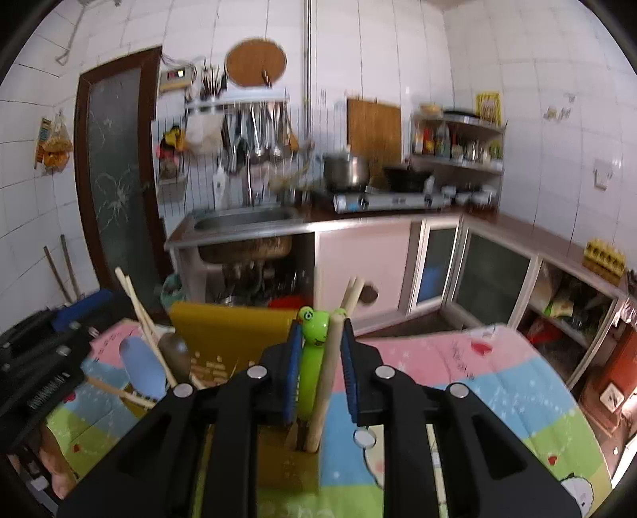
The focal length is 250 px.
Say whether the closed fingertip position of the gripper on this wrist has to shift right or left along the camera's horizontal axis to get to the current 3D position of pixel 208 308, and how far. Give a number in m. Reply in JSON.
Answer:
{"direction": "left", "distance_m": 0.087}

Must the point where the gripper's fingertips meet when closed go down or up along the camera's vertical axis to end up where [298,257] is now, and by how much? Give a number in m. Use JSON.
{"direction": "up", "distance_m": 0.057}

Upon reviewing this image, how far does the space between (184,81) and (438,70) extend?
6.369 ft

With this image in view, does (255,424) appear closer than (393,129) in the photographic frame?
Yes

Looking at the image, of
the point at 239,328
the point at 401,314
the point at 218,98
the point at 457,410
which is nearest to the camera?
the point at 457,410

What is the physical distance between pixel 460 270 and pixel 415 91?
1.384m

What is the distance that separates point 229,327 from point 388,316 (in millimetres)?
1381

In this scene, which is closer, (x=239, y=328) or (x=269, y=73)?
(x=239, y=328)

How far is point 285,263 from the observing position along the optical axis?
1.424 m

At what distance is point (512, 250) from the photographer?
96.7 cm

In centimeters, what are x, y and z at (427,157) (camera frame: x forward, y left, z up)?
(154.7, -78.8, 75.9)

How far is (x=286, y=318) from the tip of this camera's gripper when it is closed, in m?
0.046

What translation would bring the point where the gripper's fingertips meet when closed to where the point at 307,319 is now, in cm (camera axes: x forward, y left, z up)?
(-1.1, 0.7, 0.8)

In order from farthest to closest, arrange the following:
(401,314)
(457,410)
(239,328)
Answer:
(401,314) > (239,328) > (457,410)

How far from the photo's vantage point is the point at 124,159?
1035 millimetres

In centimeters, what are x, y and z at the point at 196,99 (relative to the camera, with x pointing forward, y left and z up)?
(100.6, 67.9, 89.5)

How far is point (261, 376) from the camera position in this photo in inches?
3.04

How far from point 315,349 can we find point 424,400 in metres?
0.061

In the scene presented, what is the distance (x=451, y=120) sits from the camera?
1.331m

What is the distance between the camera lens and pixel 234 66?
102.5 centimetres

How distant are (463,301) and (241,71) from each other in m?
1.954

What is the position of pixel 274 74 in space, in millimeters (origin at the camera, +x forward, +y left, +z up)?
(1126, 268, 1110)

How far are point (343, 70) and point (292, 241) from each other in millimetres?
1191

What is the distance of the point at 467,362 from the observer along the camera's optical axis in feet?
0.939

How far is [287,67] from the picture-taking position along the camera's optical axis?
114.2cm

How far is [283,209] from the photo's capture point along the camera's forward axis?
1252 millimetres

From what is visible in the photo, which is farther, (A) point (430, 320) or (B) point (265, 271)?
(A) point (430, 320)
